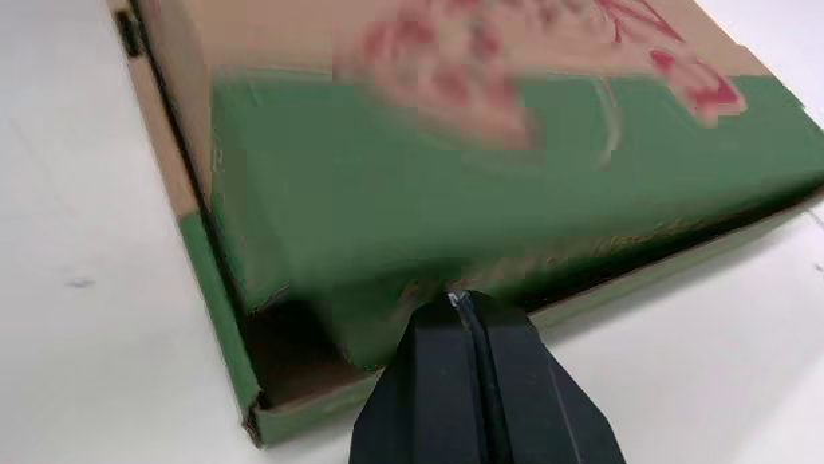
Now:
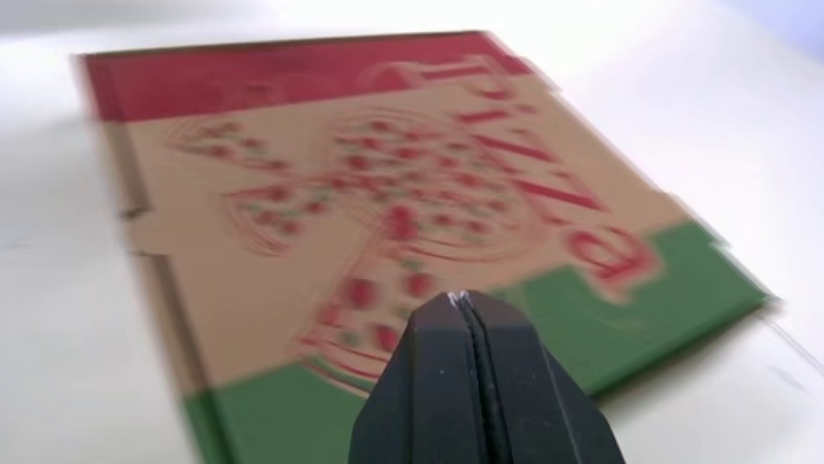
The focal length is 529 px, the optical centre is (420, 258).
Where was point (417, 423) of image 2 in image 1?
on the gripper
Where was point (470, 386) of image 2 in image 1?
on the gripper
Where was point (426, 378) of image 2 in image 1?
on the gripper
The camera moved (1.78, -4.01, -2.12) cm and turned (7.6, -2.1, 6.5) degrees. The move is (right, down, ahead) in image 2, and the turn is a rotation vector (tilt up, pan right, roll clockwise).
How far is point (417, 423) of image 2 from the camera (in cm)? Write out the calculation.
Same point in image 1: it moves with the camera, so can't triangulate
Depth by eye ≈ 6.0 cm
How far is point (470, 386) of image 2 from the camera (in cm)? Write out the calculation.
Same point in image 1: it moves with the camera, so can't triangulate
Depth by eye ≈ 6.5 cm
